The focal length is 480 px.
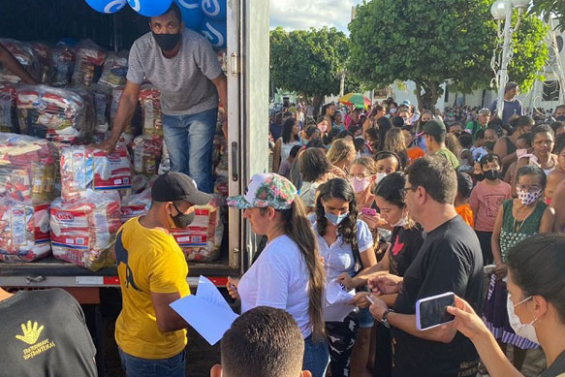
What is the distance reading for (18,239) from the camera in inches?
140

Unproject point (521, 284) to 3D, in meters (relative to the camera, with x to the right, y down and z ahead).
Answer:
(0.77, 0.31, 1.52)

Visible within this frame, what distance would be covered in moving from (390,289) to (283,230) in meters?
0.69

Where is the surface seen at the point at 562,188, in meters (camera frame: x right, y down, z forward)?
(2.12, 0.00, 3.58)

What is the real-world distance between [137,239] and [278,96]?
50.3 metres

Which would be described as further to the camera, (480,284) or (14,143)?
(14,143)

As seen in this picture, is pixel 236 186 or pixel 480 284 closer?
pixel 480 284

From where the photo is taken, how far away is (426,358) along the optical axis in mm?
2189

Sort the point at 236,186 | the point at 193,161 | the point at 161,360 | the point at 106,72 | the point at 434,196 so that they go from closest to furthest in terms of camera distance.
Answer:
the point at 434,196 < the point at 161,360 < the point at 236,186 < the point at 193,161 < the point at 106,72

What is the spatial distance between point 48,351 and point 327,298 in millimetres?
1596

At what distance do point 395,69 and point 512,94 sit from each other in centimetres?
856

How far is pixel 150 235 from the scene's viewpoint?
8.32 ft

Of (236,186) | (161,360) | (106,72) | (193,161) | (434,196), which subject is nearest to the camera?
(434,196)

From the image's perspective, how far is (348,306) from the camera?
3.03 meters

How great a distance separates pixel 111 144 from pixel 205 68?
959 mm

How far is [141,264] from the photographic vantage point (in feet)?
8.21

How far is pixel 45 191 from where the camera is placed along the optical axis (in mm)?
3734

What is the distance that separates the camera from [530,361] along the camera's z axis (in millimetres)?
3892

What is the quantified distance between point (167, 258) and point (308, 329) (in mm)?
807

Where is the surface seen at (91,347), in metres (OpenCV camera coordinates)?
(-0.82, 0.68, 2.10)

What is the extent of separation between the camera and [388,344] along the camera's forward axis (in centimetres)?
301

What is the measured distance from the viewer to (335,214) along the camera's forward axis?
311 centimetres

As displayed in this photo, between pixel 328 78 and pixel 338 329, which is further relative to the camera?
pixel 328 78
